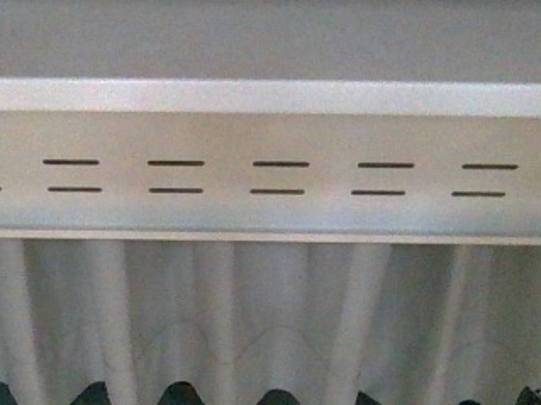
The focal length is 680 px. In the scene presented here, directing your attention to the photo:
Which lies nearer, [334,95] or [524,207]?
[334,95]

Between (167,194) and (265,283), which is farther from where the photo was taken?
(265,283)

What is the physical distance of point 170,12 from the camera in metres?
0.48

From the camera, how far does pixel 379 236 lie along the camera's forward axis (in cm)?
60.4

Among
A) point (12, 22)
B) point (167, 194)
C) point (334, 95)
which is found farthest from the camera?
point (167, 194)

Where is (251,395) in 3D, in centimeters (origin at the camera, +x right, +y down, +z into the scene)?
(-2.2, 22.5, 78.1)

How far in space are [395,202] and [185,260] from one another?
236 mm

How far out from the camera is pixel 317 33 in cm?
45.9

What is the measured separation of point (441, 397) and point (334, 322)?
0.16m

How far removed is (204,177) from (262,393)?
328 millimetres

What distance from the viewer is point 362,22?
47.6cm

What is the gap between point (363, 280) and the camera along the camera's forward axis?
2.273 ft

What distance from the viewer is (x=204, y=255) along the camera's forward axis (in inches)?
27.25

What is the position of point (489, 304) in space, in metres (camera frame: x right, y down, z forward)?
(0.239, 0.114, 0.783)

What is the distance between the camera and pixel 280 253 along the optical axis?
2.350ft

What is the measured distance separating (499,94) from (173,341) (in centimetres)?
49.0

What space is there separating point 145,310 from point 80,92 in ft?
1.33

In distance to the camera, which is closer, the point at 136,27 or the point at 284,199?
the point at 136,27

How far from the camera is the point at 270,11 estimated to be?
1.614 feet

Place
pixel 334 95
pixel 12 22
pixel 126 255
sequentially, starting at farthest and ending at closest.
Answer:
pixel 126 255 > pixel 12 22 > pixel 334 95

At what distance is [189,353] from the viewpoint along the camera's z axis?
767mm

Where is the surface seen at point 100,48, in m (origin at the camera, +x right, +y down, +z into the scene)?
(-0.102, -0.093, 0.405)

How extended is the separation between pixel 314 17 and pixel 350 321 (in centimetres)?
33.0
